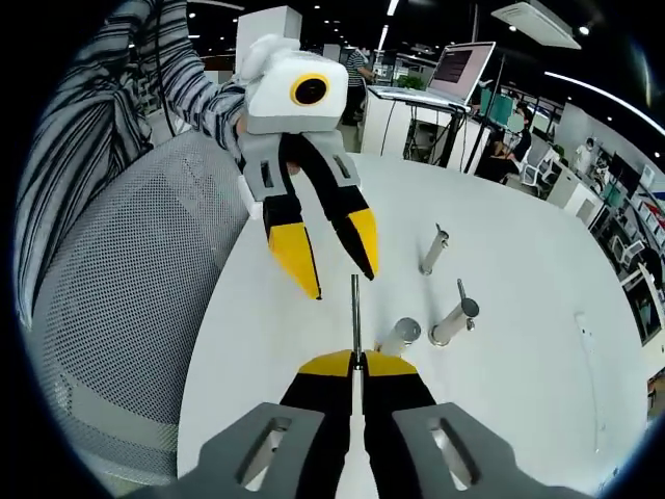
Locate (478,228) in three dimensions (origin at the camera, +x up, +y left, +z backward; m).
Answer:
(0.046, -0.238, -0.343)

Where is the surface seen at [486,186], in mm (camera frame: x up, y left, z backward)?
(179, -374, -480)

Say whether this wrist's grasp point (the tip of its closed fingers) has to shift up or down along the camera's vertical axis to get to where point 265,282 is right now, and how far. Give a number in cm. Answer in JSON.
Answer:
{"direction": "up", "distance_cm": 3.0}

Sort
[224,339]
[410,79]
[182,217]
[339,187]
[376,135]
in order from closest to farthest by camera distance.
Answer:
[339,187] → [224,339] → [182,217] → [376,135] → [410,79]

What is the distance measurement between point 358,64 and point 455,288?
349.6 centimetres

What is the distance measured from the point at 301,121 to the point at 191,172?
0.637ft

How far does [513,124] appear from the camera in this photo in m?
1.076

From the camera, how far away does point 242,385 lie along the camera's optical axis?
0.155 meters

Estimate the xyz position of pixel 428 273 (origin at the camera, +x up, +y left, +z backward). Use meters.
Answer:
(-0.025, -0.103, -0.260)

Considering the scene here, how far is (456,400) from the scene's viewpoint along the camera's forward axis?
0.518 feet

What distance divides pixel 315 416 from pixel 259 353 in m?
0.150

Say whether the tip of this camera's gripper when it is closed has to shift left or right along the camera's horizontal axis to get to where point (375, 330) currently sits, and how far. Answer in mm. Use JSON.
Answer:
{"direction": "right", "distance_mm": 25}

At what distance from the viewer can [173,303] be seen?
0.187 meters

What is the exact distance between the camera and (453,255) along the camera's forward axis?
0.290 meters

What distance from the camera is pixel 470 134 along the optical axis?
1530 millimetres

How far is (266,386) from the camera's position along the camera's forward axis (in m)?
0.159

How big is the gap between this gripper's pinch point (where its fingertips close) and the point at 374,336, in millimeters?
84

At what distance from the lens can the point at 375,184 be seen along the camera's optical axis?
400 mm

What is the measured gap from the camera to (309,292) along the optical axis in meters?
0.125

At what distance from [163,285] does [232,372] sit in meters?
0.124

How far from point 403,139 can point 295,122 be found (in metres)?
1.970

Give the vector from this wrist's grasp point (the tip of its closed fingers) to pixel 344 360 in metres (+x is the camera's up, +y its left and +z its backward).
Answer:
(0.010, 0.005, 0.027)

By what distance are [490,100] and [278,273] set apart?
6.036 ft

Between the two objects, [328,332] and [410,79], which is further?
[410,79]

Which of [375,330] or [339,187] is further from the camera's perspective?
[375,330]

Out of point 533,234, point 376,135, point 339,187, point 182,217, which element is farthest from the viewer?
point 376,135

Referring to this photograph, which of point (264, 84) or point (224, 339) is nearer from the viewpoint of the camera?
point (264, 84)
